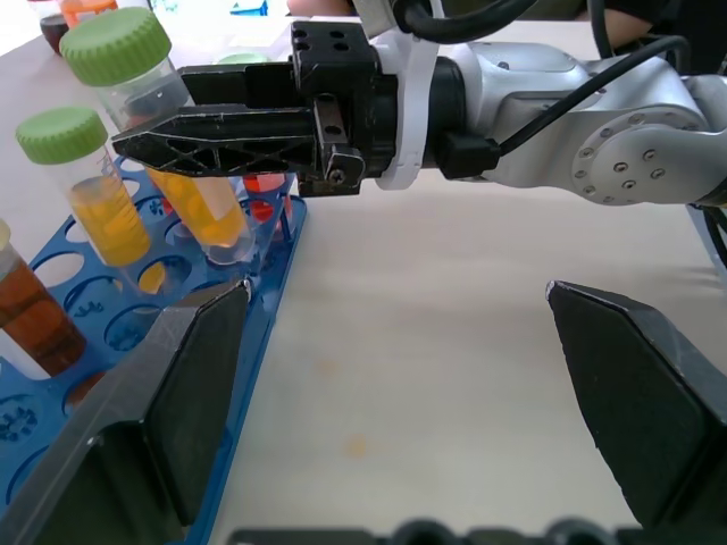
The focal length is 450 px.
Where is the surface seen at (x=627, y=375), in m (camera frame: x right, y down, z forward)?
(0.045, 0.017, 0.075)

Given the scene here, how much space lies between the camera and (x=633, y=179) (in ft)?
0.658

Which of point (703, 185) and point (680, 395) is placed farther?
point (703, 185)

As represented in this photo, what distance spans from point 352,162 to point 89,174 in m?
0.124

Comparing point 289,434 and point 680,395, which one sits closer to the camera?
point 680,395

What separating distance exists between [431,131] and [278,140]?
0.208ft

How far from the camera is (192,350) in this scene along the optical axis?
0.071m

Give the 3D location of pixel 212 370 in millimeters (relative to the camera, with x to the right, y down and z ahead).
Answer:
(-27, 17, 79)

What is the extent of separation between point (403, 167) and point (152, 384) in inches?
5.70

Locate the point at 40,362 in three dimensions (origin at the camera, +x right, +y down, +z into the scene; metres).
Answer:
(-0.135, 0.037, 0.186)

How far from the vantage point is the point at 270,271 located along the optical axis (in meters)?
0.261

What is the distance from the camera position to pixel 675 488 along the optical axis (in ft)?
0.213

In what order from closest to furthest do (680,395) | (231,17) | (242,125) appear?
1. (680,395)
2. (242,125)
3. (231,17)

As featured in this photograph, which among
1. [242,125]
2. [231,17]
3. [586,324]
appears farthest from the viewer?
[231,17]

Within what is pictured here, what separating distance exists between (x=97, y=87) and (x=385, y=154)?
0.356 ft

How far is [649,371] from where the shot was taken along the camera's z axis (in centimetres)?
7.0

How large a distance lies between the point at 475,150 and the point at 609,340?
117 mm

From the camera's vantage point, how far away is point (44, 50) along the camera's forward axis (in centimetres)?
60.1

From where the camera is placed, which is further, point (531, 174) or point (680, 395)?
point (531, 174)

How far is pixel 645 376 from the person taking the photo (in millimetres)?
70

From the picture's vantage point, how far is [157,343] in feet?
0.228

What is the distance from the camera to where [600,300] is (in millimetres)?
85

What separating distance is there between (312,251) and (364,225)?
4.2cm
